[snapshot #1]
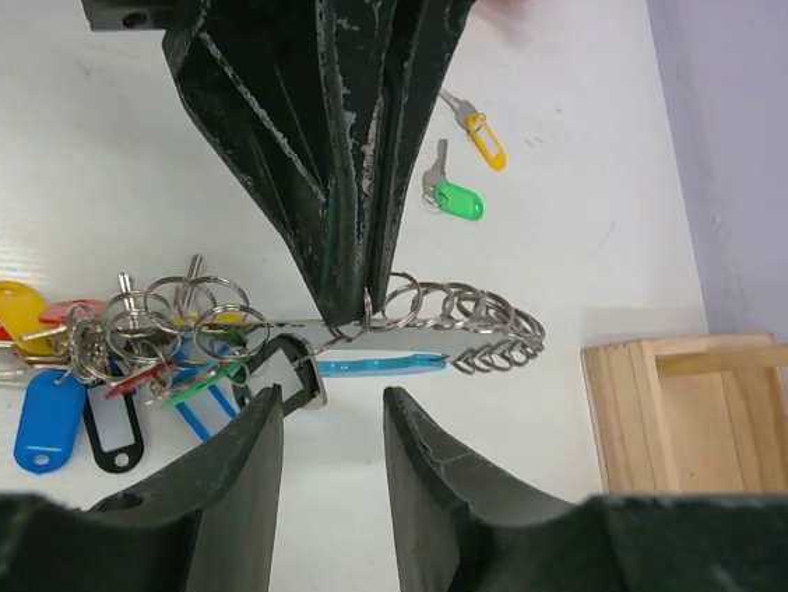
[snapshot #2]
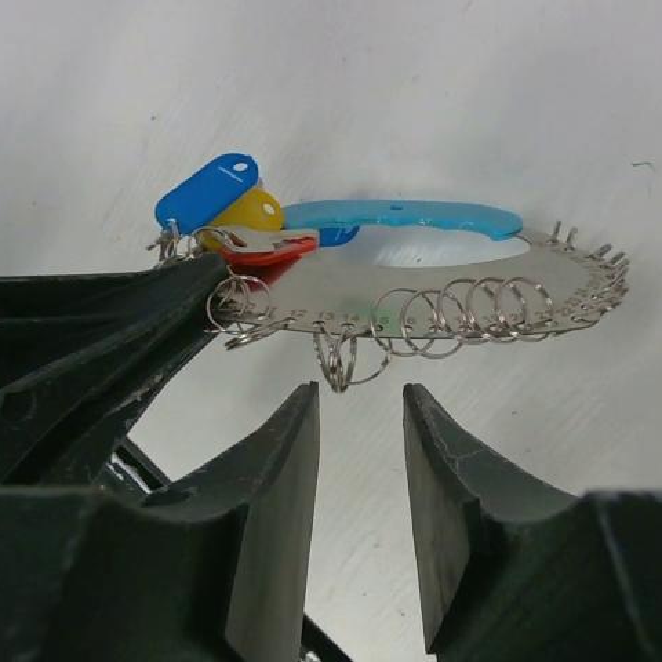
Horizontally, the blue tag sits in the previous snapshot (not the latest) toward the left.
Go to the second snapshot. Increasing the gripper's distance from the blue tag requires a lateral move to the right.
